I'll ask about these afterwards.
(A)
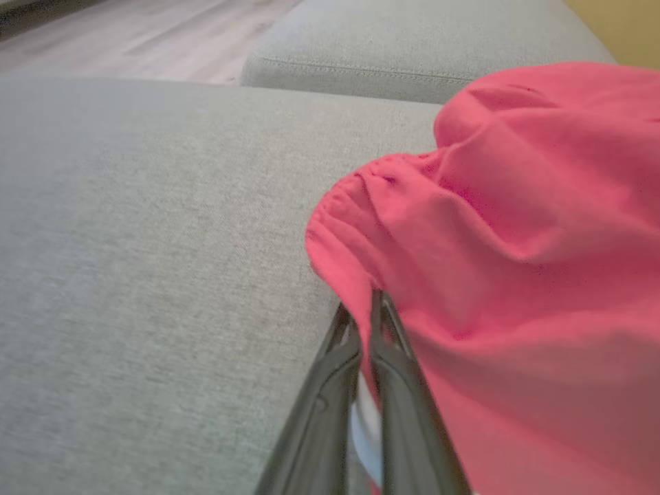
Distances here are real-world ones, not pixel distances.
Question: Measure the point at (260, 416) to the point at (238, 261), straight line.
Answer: 6.6 centimetres

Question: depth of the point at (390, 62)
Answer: 45.0 centimetres

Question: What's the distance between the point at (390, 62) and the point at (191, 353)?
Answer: 44.8 centimetres

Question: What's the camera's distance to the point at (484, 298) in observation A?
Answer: 9.7 centimetres

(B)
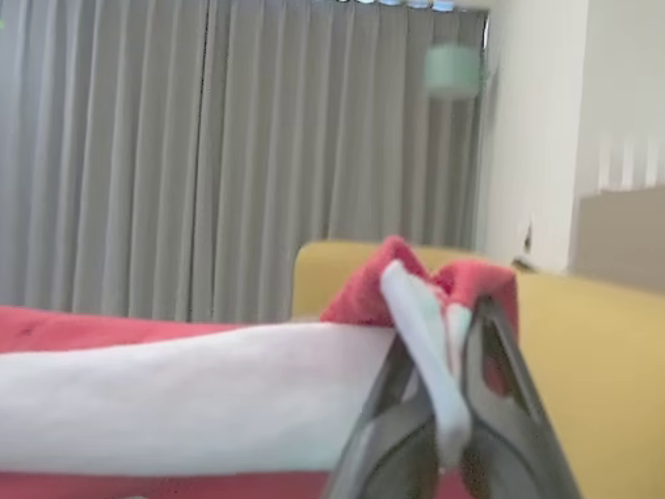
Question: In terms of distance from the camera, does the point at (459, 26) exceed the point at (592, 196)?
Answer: Yes

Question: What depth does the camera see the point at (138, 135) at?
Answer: 376.8 centimetres

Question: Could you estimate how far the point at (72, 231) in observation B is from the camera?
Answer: 378.9 centimetres

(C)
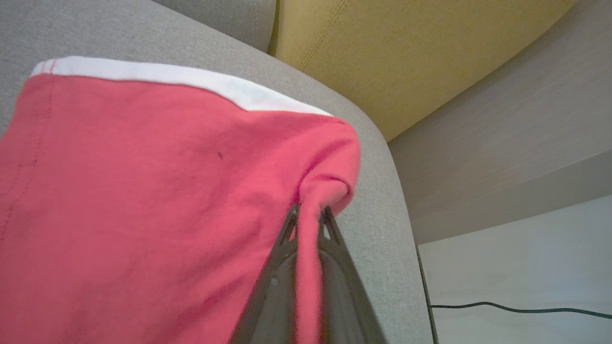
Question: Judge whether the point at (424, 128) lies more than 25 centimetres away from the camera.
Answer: Yes

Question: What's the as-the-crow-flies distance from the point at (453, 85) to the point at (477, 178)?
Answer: 16.7 centimetres

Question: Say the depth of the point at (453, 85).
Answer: 40.3 centimetres

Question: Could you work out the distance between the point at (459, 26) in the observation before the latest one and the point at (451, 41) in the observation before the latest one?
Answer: 10.1 centimetres

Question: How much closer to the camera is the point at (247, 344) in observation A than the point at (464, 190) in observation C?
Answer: 29.8 centimetres

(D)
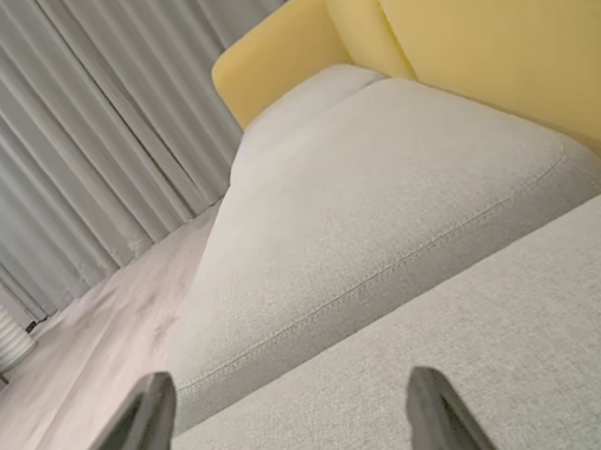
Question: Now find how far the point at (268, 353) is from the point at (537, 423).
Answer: 41.3 centimetres

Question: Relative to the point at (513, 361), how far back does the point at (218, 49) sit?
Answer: 328.4 centimetres

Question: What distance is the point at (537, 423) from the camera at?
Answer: 24.5 centimetres

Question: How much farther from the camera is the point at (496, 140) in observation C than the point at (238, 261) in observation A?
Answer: 23.7 centimetres

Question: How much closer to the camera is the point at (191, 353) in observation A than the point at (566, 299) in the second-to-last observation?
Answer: 32.7 centimetres

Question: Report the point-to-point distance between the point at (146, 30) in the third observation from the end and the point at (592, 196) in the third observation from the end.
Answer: 288.4 centimetres

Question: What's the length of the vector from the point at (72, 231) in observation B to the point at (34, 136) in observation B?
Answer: 54.2 centimetres

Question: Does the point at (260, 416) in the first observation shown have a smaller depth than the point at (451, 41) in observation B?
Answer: Yes

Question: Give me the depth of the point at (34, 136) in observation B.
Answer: 379.5 centimetres

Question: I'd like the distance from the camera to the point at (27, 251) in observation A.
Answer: 16.0 centimetres

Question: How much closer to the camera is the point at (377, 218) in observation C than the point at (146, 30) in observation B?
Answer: 352.0 centimetres

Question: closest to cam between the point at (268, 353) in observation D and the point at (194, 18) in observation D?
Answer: The point at (268, 353) in observation D

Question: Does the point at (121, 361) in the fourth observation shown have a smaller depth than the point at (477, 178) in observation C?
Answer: No

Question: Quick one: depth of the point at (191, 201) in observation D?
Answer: 377.7 centimetres

